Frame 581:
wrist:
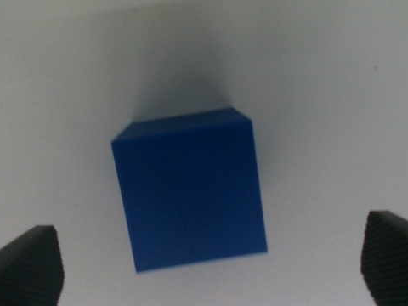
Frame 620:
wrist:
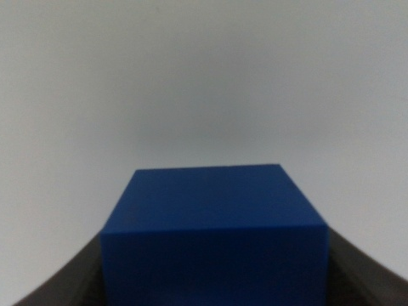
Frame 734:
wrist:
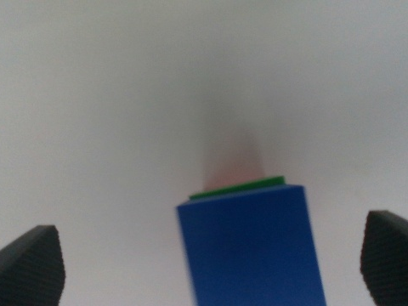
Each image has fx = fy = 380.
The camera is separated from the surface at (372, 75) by 29.0 cm.
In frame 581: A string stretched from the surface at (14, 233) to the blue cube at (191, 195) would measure 10.6 cm.
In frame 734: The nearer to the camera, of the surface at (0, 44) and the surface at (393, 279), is the surface at (393, 279).
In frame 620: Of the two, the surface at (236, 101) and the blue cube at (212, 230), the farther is the surface at (236, 101).
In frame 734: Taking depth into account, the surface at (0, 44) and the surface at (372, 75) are 29.7 cm apart.
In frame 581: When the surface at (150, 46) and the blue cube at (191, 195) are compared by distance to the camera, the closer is the blue cube at (191, 195).
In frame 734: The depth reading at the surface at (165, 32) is 30.8 cm.
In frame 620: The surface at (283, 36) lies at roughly 18.0 cm from the camera.
